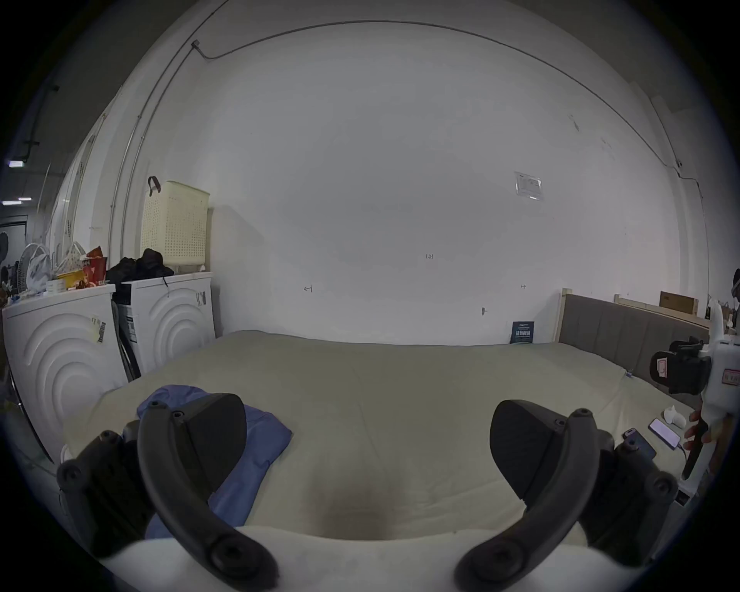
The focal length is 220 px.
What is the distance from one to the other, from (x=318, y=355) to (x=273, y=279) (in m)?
0.552

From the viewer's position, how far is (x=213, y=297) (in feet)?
4.004

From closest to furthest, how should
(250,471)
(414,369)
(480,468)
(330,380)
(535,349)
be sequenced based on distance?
(250,471) → (480,468) → (330,380) → (414,369) → (535,349)

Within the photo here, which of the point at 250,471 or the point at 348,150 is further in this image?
the point at 348,150

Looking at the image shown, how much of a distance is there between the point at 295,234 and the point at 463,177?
1011 millimetres

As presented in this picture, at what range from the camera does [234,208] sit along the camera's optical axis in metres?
1.139

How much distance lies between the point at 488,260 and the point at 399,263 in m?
0.517

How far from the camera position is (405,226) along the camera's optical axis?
1.114 meters

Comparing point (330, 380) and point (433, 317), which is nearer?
point (330, 380)

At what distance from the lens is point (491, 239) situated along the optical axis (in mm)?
1097

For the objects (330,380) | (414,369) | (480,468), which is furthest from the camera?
(414,369)

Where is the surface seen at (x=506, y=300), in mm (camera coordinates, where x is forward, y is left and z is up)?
(1134, -803, -20)

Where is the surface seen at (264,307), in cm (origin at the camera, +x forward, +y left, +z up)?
(120.7, 63.4, -6.4)

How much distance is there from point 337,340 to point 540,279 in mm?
1308

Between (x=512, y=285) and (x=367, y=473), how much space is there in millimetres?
1226

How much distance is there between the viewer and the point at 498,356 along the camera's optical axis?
92.4 cm

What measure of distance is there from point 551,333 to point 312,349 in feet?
4.933

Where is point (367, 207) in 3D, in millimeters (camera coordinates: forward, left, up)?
(1110, 16, 479)

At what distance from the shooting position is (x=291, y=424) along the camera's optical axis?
46.6cm

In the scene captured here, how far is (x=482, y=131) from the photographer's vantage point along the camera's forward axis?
3.293 ft

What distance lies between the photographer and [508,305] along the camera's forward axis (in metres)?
1.137

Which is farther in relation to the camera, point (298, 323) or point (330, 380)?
point (298, 323)

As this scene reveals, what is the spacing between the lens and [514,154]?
1011 mm
